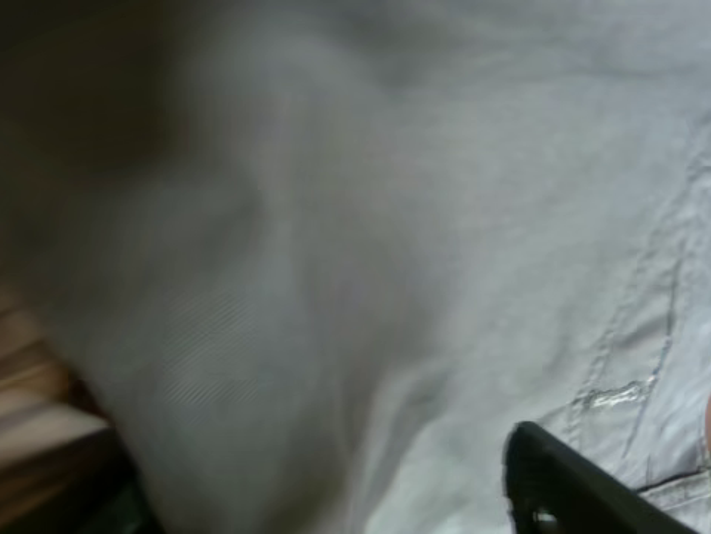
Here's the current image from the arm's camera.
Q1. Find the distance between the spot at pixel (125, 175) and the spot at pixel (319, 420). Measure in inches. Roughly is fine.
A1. 3 inches

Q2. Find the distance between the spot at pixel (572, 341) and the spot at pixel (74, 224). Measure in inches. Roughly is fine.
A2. 6 inches

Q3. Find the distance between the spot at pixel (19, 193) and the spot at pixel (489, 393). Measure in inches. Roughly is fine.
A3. 5 inches

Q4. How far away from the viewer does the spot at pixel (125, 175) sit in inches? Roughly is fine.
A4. 3 inches

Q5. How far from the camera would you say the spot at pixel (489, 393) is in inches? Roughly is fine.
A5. 6 inches

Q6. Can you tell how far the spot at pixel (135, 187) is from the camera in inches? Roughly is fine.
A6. 3 inches

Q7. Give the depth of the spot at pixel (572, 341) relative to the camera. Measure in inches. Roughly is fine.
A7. 7 inches

